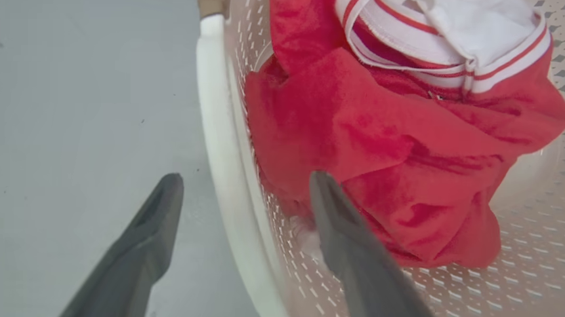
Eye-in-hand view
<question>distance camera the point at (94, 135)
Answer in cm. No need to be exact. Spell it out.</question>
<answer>twenty-seven centimetres</answer>
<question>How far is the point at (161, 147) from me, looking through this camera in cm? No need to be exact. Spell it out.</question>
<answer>twenty-eight centimetres</answer>
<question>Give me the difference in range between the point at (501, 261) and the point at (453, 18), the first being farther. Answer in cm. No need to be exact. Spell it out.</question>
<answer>three centimetres</answer>
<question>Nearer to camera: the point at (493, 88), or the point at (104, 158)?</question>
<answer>the point at (493, 88)</answer>
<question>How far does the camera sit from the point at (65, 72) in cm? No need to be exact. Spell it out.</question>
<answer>twenty-seven centimetres</answer>
